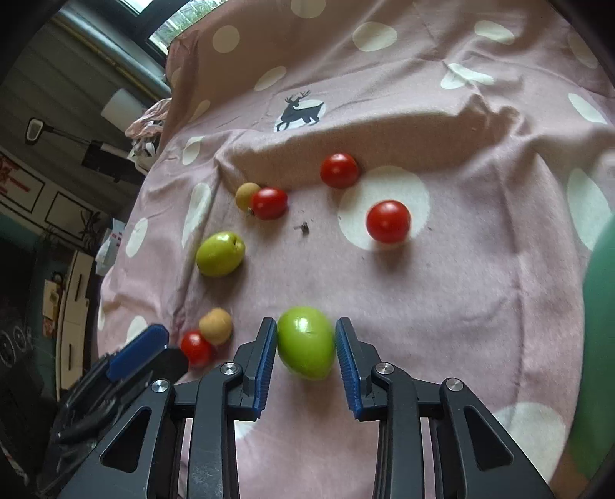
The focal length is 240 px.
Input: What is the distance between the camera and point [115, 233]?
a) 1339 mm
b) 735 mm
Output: b) 735 mm
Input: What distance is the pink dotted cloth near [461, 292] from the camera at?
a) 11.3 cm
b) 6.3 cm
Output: a) 11.3 cm
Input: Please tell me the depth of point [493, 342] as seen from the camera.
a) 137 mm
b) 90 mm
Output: b) 90 mm
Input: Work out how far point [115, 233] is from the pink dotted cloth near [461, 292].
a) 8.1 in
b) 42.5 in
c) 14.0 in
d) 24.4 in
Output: b) 42.5 in
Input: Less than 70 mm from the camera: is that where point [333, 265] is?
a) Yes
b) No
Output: b) No
